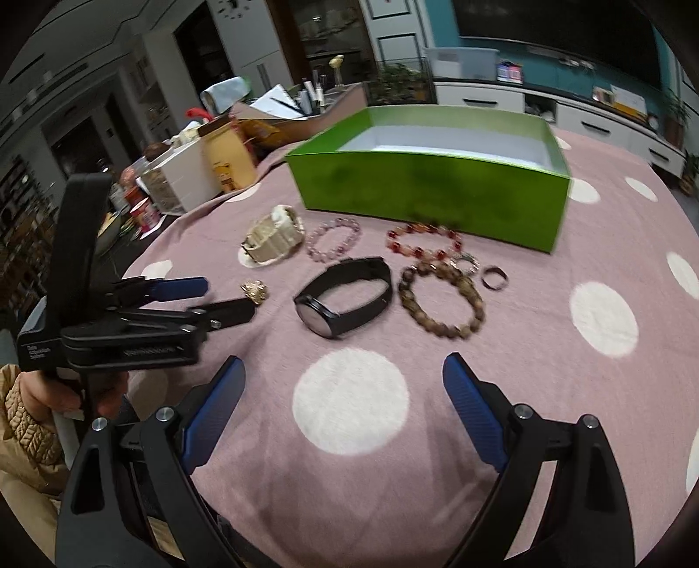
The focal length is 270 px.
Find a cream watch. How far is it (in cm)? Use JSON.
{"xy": [275, 237], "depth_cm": 23.9}
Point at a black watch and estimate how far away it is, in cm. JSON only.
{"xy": [323, 322], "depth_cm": 17.1}
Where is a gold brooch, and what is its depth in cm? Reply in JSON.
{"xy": [256, 290], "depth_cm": 21.8}
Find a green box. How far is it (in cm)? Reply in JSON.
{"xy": [486, 172], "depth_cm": 16.8}
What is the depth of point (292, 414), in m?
0.151
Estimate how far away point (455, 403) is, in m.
0.098
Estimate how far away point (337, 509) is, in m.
0.106
